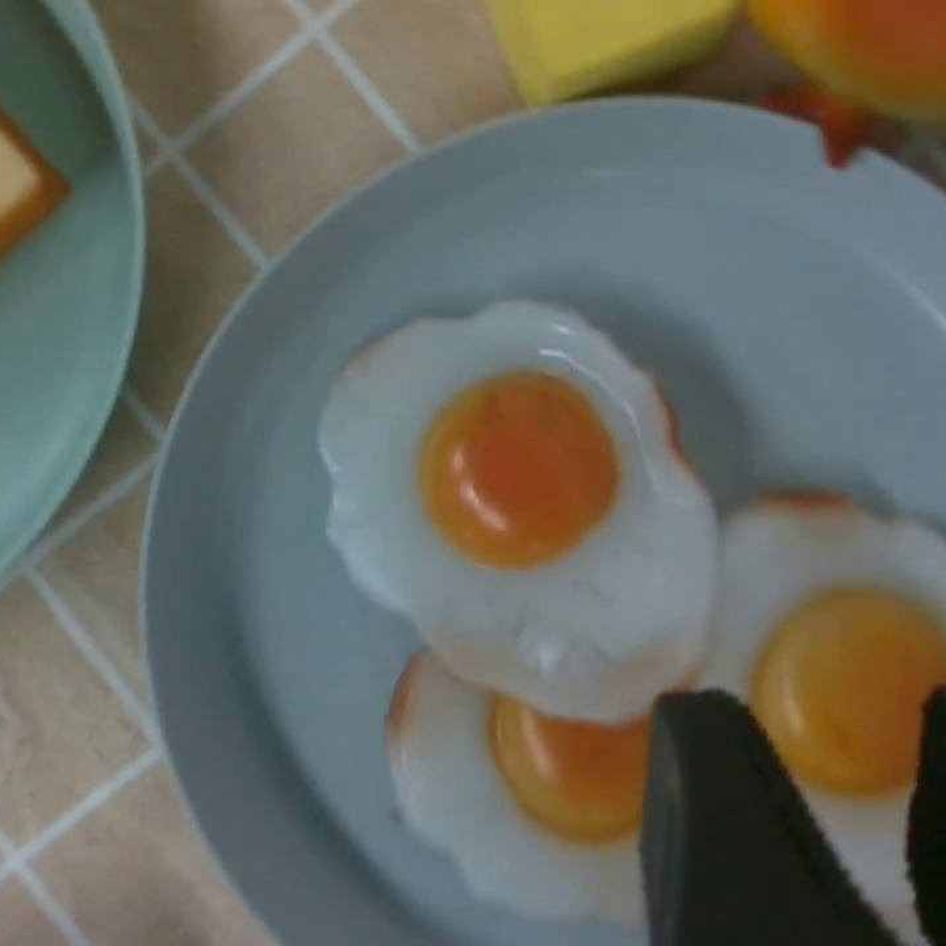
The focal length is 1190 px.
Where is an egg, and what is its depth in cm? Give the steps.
Pixel: (519, 505)
Opposite edges: (362, 354), (701, 656)
Span in pixels = sqrt((701 - 362)**2 + (656 - 354)**2) = 454 px
Real span ~ 9.0 cm
Distance = focal length * real span / span in pixels = 1190 * 9.0 / 454 = 23.6 cm
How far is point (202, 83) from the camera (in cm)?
25.3
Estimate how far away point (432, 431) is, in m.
0.24
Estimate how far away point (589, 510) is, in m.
0.23
